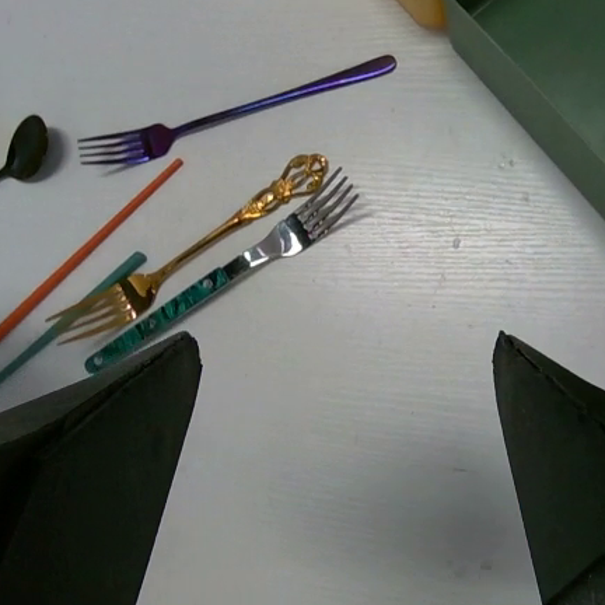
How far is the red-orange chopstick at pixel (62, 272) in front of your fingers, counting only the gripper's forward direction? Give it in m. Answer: 0.160 meters
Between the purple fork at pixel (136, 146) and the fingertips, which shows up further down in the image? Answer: the fingertips
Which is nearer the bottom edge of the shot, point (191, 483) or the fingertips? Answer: point (191, 483)
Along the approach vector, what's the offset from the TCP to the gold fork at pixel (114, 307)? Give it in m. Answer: 0.135 meters
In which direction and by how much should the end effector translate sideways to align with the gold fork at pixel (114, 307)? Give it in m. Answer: 0.163 meters left
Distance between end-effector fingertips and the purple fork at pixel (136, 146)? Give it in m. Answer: 0.290 meters
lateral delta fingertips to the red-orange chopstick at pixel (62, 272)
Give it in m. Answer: 0.204 meters left
